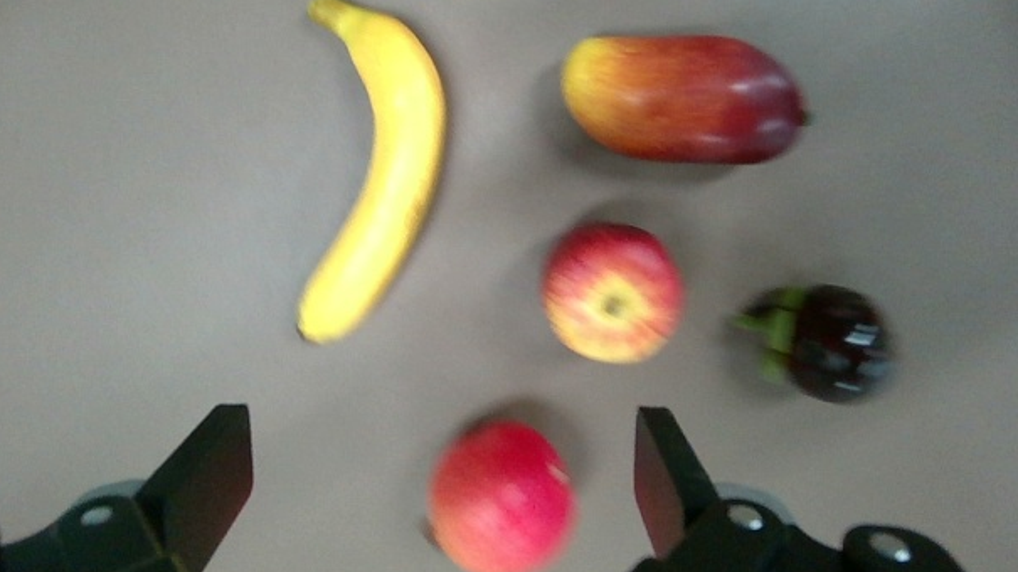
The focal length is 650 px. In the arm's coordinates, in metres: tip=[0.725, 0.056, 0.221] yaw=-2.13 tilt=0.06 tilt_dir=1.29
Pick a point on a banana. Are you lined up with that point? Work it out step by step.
Banana: at (365, 254)
Where the gripper would land: (489, 262)
Offset right in the image ~ -0.063 m
Offset up in the image ~ 0.012 m
Image right, in the arm's axes = (cos(yaw), sin(yaw)) = (cos(-2.13), sin(-2.13)) = (-0.531, -0.848)
Image up, in the arm's axes = (-sin(yaw), cos(yaw)) = (0.848, -0.531)
Move = offset right * image right + offset up * image up = -0.063 * (-0.531, -0.848) + 0.012 * (0.848, -0.531) = (0.044, 0.047) m
New position = tip + move = (0.725, 0.056) + (0.044, 0.047) = (0.769, 0.103) m
Length of the move = sqrt(0.044**2 + 0.047**2) = 0.064 m
Lined up (within 0.02 m)? 0.064 >= 0.02, so no
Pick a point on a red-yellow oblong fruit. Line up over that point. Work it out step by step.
Red-yellow oblong fruit: at (665, 98)
Where the gripper would land: (489, 262)
Offset right in the image ~ 0.088 m
Offset up in the image ~ 0.090 m
Image right, in the arm's axes = (cos(yaw), sin(yaw)) = (cos(-2.13), sin(-2.13)) = (-0.531, -0.848)
Image up, in the arm's axes = (-sin(yaw), cos(yaw)) = (0.848, -0.531)
Move = offset right * image right + offset up * image up = 0.088 * (-0.531, -0.848) + 0.090 * (0.848, -0.531) = (0.030, -0.122) m
New position = tip + move = (0.725, 0.056) + (0.030, -0.122) = (0.755, -0.066) m
Length of the move = sqrt(0.030**2 + (-0.122)**2) = 0.126 m
Lined up to begin with (within 0.02 m)? 0.126 >= 0.02, so no
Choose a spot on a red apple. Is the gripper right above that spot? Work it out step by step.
Red apple: at (611, 280)
Where the gripper would land: (489, 262)
Offset right in the image ~ 0.062 m
Offset up in the image ~ 0.005 m (as if seen from straight overhead; perspective puts the point's pixel below the landing spot)
Image right, in the arm's axes = (cos(yaw), sin(yaw)) = (cos(-2.13), sin(-2.13)) = (-0.531, -0.848)
Image up, in the arm's axes = (-sin(yaw), cos(yaw)) = (0.848, -0.531)
Move = offset right * image right + offset up * image up = 0.062 * (-0.531, -0.848) + 0.005 * (0.848, -0.531) = (-0.029, -0.055) m
New position = tip + move = (0.725, 0.056) + (-0.029, -0.055) = (0.696, 0.001) m
Length of the move = sqrt((-0.029)**2 + (-0.055)**2) = 0.062 m
Lined up (within 0.02 m)? 0.062 >= 0.02, so no
